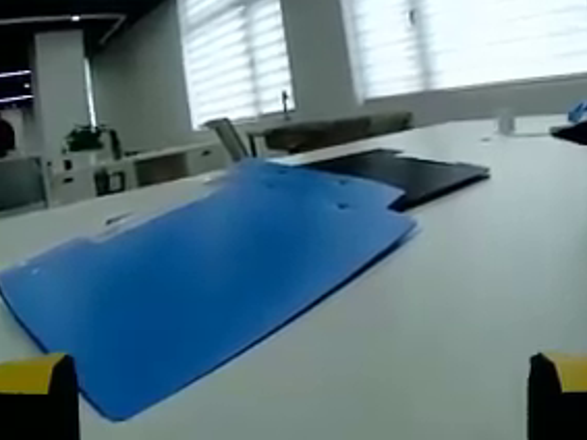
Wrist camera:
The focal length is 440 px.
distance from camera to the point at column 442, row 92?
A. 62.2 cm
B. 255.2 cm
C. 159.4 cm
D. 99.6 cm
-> B. 255.2 cm
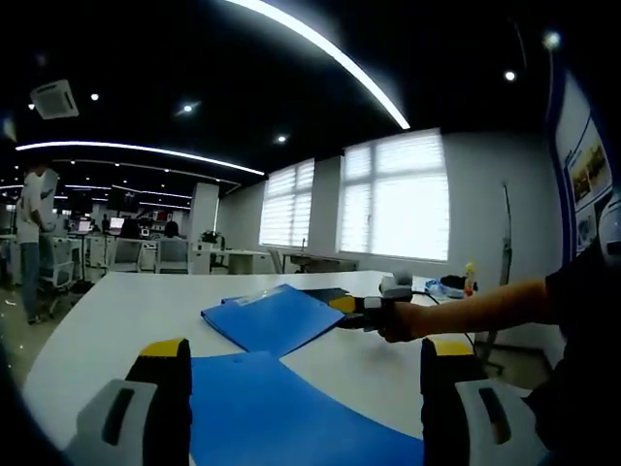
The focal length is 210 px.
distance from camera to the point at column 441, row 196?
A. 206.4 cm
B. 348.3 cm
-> A. 206.4 cm
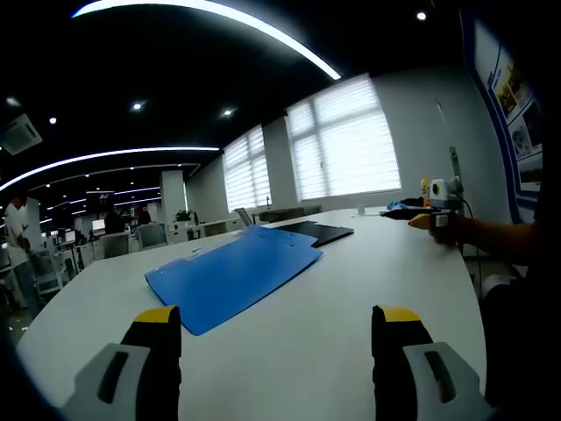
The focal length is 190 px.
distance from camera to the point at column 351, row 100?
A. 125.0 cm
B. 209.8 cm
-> B. 209.8 cm
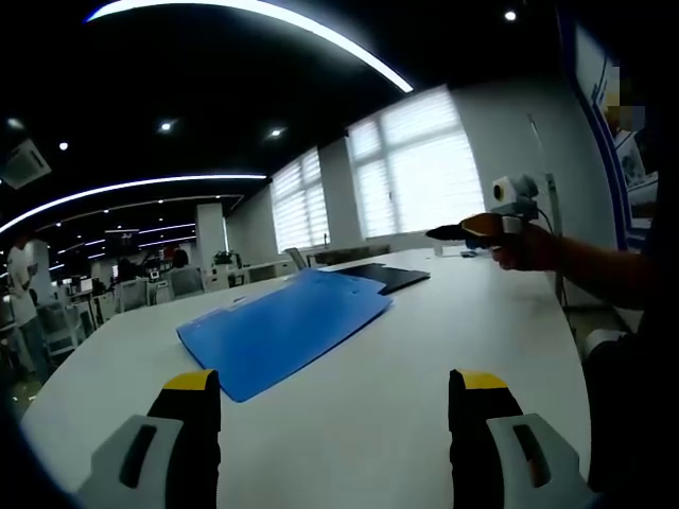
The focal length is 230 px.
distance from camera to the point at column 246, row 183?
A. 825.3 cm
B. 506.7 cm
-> B. 506.7 cm
